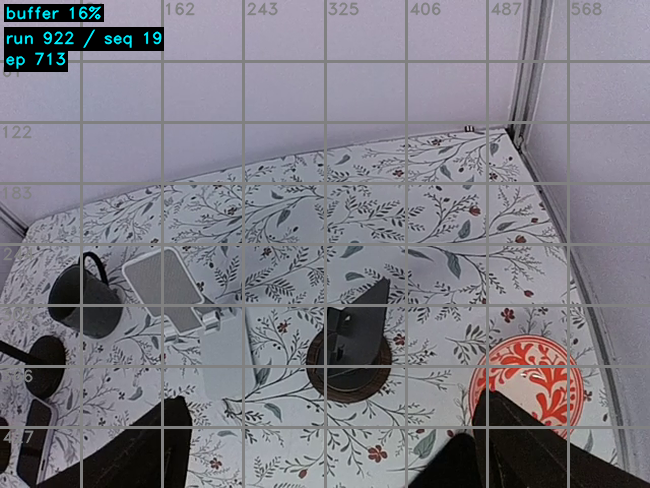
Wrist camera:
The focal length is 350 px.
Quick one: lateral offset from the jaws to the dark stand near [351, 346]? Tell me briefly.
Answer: Estimate: 0.7 inches to the right.
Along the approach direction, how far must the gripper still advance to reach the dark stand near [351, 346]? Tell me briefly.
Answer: Roughly 5.8 inches.
